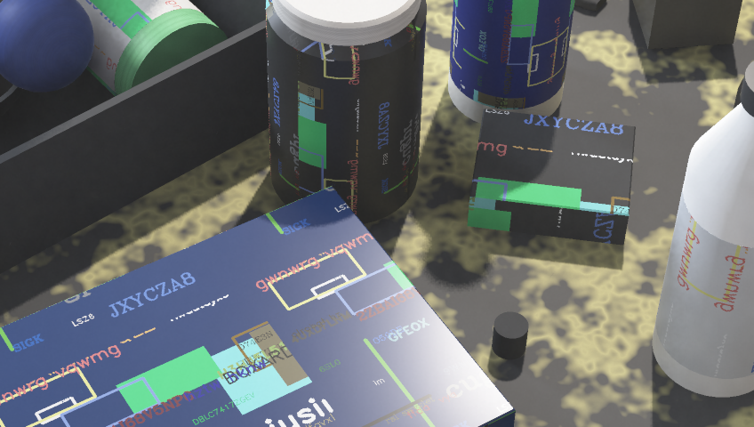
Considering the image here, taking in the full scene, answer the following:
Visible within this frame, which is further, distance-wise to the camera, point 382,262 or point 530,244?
point 530,244

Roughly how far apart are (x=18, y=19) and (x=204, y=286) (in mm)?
196

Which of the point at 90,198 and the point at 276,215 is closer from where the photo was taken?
the point at 276,215

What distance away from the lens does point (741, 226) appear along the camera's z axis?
0.842 m

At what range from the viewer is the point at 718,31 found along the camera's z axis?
1.099 meters

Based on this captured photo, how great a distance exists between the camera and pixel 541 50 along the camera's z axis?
1.018m

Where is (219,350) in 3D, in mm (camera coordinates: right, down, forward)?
(-72, 62, 861)

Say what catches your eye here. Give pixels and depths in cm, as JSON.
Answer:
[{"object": "box", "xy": [552, 177], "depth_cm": 99.8}, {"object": "cap", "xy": [509, 335], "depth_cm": 93.3}]

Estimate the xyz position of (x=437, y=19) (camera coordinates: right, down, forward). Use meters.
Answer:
(0.036, -0.115, 1.119)

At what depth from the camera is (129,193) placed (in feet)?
3.302

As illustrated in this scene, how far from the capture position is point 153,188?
1.017 meters

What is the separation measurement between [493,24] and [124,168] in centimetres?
21.0

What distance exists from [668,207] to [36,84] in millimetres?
344

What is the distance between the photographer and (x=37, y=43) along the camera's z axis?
0.980 metres

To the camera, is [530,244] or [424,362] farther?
[530,244]

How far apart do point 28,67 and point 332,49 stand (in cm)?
17.8

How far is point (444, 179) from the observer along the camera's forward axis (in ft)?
3.377

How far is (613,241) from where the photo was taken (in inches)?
39.25
